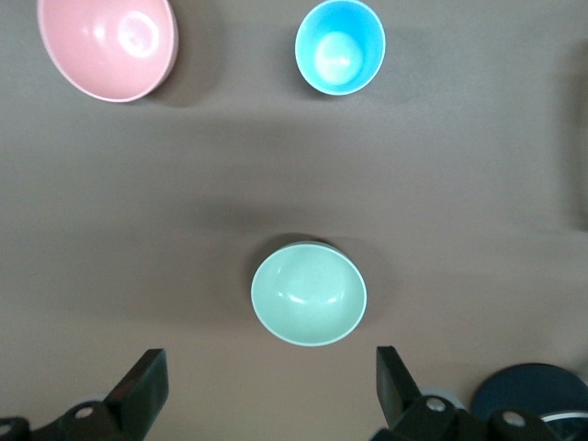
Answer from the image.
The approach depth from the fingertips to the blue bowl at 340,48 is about 23.8 centimeters.
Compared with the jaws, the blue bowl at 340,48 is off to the right.
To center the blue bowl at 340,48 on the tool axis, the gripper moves 6.0 centimeters right and 21.8 centimeters up.
